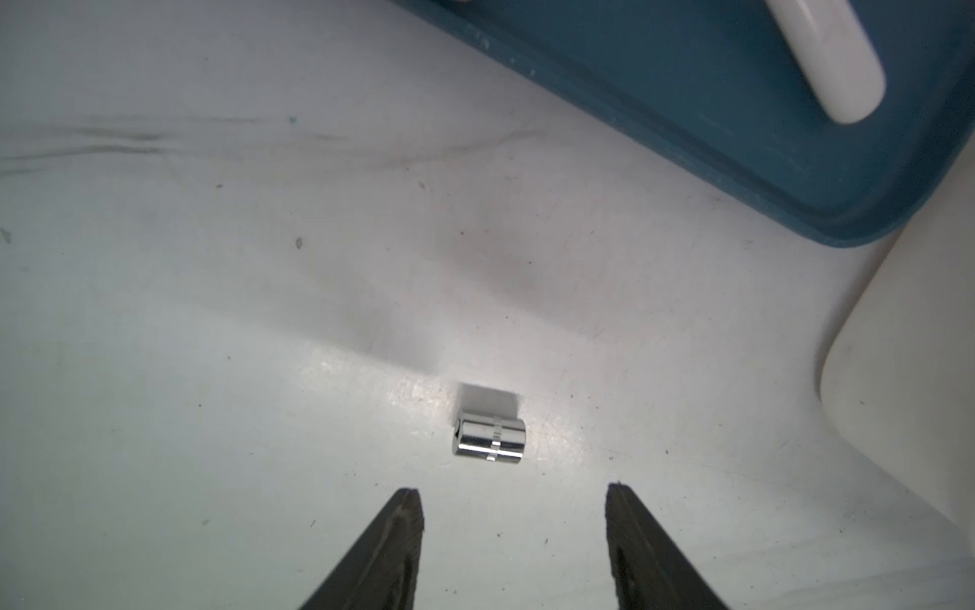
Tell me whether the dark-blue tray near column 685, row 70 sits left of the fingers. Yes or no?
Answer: no
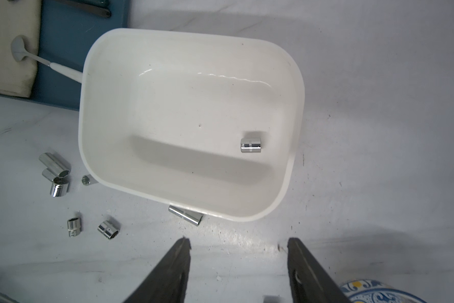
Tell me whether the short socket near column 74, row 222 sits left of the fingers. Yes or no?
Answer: yes
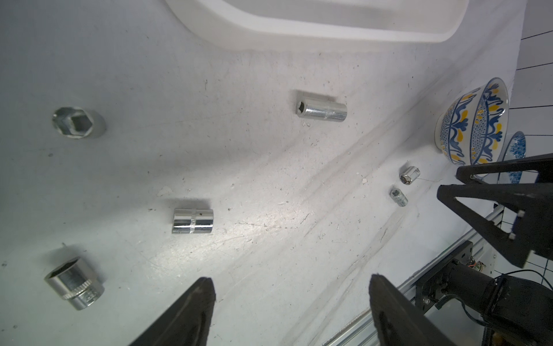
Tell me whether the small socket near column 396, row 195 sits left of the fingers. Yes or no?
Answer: no
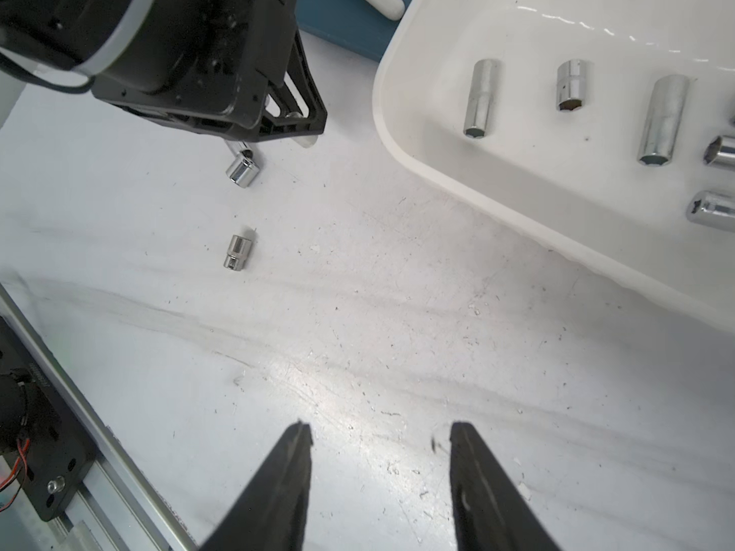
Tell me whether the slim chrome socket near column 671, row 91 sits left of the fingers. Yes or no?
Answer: no
